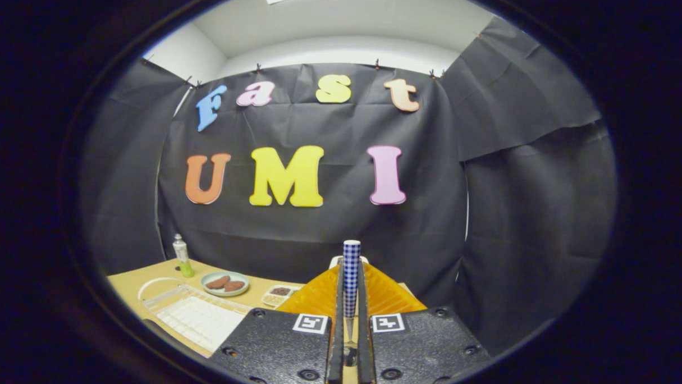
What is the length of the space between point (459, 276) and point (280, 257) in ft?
3.020

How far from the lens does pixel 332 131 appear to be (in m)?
0.835

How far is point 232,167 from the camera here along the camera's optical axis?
0.793 m

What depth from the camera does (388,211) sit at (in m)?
0.788

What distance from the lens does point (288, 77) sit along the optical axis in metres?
0.864

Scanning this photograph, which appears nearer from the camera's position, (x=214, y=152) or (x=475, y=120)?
(x=475, y=120)

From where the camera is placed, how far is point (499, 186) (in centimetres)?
53.2

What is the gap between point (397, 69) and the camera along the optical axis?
89.5 cm

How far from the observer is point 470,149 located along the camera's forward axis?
712 millimetres

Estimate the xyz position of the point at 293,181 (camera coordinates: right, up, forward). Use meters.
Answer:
(-0.212, 0.054, 0.795)

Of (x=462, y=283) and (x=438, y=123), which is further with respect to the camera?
(x=438, y=123)

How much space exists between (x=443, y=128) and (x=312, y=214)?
0.863 meters

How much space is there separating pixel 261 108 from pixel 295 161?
1.463ft

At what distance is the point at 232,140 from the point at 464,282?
1.494 meters

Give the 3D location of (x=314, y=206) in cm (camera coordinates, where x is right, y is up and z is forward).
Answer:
(-11.9, -7.5, 79.0)

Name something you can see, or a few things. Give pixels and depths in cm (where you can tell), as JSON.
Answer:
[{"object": "wooden table", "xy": [133, 281]}, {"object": "spoon", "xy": [351, 277]}, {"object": "small bottle", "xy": [182, 256]}, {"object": "white dish rack", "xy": [197, 314]}, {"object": "pale green plate", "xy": [225, 284], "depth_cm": 51.5}]

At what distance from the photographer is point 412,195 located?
0.799 m
